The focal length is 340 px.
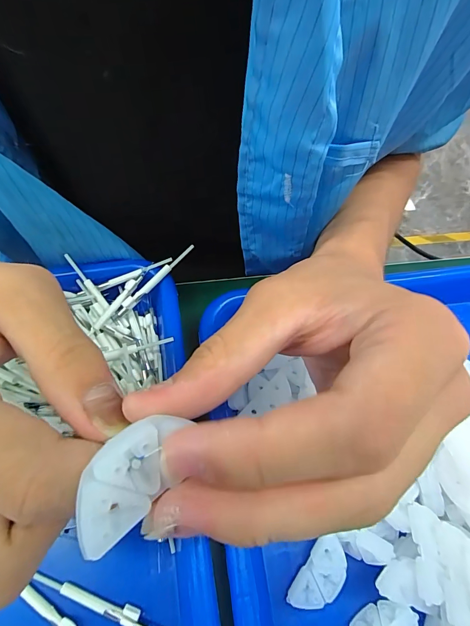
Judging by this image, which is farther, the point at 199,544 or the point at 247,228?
the point at 247,228

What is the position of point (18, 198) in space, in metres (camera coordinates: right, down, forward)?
(-0.120, -0.064, 0.188)

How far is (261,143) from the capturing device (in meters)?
0.154

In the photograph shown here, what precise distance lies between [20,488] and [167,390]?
4.0 cm

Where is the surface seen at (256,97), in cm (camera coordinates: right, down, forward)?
(0.9, -8.9, 14.1)

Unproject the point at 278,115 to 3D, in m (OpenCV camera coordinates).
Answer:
(0.017, -0.079, 0.136)

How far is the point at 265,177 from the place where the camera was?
0.177 m

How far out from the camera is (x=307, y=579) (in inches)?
6.84

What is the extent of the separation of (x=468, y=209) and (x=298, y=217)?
1419mm

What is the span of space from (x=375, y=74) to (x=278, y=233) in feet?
0.323

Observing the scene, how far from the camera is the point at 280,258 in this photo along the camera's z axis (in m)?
0.260

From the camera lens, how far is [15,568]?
0.299ft

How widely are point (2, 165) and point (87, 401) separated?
14.8 cm

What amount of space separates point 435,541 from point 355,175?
19.7cm

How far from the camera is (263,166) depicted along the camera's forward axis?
0.170 metres

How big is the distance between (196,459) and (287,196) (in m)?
0.146

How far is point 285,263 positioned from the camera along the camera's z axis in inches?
10.50

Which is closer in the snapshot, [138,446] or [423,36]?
[138,446]

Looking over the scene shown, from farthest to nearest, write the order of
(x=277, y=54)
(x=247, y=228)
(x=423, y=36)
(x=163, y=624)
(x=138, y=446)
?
(x=247, y=228) → (x=163, y=624) → (x=423, y=36) → (x=277, y=54) → (x=138, y=446)

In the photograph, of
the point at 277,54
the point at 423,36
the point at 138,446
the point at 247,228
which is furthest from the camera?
the point at 247,228

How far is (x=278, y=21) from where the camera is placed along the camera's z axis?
114mm

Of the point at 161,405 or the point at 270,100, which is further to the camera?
the point at 270,100

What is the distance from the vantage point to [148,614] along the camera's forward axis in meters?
0.169
